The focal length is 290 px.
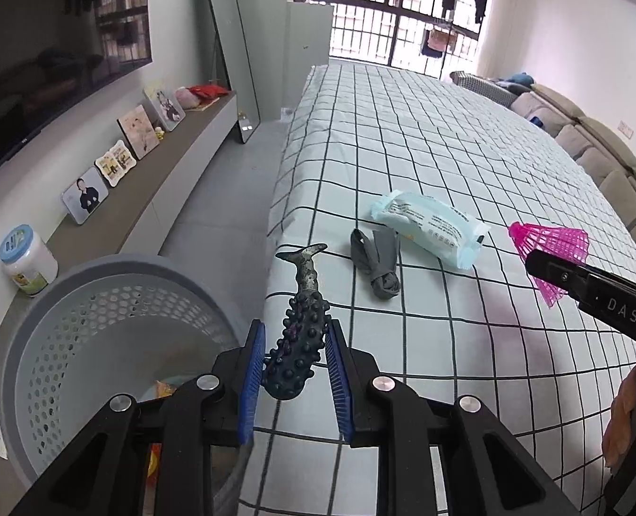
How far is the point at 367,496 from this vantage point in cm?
12.0

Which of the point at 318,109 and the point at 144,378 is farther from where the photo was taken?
the point at 318,109

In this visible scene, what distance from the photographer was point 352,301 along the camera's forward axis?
20.7 centimetres

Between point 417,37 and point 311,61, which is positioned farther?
point 417,37

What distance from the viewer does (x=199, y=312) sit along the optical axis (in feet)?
0.842

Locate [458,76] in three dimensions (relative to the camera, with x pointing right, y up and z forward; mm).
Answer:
(1460, 1808, 2241)

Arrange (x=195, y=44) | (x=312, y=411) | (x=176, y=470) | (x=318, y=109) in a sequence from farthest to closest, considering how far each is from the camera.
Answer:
1. (x=195, y=44)
2. (x=318, y=109)
3. (x=312, y=411)
4. (x=176, y=470)

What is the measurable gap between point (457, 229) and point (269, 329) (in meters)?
0.168

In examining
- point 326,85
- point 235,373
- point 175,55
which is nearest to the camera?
point 235,373

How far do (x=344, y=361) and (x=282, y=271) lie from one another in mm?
135

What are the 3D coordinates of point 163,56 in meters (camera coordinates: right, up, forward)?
(-0.753, 1.019, 1.033)

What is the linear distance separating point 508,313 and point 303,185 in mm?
234

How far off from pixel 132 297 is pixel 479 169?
49.9cm

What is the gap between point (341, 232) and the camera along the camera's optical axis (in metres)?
0.250

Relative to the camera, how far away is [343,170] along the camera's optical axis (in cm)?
31.2

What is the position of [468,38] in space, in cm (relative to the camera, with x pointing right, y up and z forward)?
(203.7, 281.8, 257.3)

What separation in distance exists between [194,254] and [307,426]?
1.111m

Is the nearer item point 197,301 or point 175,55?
point 197,301

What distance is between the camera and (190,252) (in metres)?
1.131

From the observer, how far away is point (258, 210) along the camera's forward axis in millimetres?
1360

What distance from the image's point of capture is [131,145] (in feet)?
2.847

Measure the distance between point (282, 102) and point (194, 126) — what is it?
1149 mm

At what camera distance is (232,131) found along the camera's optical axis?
68.95 inches
